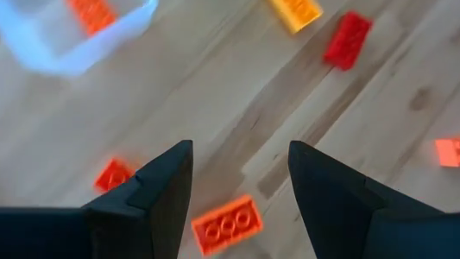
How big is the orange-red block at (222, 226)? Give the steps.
Physical size ~ 6.5 cm
Edge pixels: (196, 239), (257, 210)
Apparent size = sqrt((257 - 196)**2 + (239 - 210)**2) = 68 px
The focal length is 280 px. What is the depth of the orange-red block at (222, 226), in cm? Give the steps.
Depth = focal length * physical size / apparent size = 280 * 6.5 / 68 = 26.8 cm
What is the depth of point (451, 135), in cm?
34.8
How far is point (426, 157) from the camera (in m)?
0.34
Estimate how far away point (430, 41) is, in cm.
36.2
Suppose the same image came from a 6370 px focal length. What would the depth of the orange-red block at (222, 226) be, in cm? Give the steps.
Depth = focal length * physical size / apparent size = 6370 * 6.5 / 68 = 608.9 cm
